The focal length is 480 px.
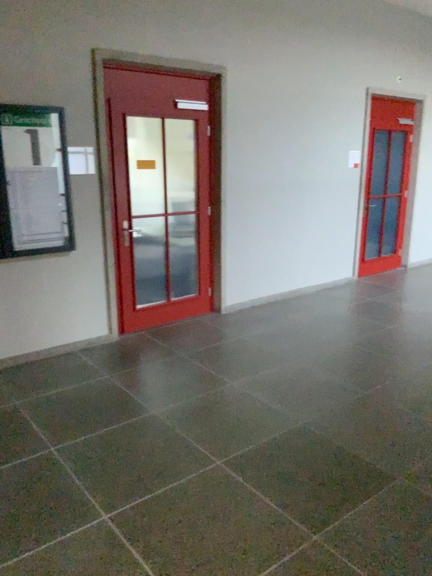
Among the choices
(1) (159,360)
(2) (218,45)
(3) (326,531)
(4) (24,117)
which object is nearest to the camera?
(3) (326,531)

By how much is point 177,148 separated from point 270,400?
260 centimetres

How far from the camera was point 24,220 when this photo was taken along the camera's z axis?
12.3 ft

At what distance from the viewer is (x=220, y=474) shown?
2541mm

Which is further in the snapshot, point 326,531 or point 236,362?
point 236,362

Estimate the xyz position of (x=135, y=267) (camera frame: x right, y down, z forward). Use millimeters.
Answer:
(-775, -135, 4664)

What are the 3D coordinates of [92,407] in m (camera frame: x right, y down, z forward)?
(-0.82, 0.84, 3.23)

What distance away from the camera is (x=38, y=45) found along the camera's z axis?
358 cm

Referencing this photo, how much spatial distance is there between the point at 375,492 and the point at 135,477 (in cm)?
123

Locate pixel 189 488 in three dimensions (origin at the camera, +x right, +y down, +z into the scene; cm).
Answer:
(-13, 105, 244)

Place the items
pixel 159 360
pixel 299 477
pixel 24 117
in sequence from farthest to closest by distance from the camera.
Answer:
pixel 159 360 → pixel 24 117 → pixel 299 477

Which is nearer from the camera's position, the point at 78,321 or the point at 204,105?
the point at 78,321

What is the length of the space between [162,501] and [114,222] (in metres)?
2.64

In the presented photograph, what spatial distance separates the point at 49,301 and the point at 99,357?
628 millimetres

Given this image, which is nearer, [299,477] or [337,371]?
[299,477]

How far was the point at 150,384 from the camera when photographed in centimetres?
357

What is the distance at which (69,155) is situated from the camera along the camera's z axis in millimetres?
3900

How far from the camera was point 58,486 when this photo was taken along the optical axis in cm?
245

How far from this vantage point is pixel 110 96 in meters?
4.06

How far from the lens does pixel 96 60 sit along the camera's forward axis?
3.87 metres

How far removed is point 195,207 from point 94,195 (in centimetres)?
111

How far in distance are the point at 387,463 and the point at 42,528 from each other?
1793 millimetres

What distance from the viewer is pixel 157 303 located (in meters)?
4.89
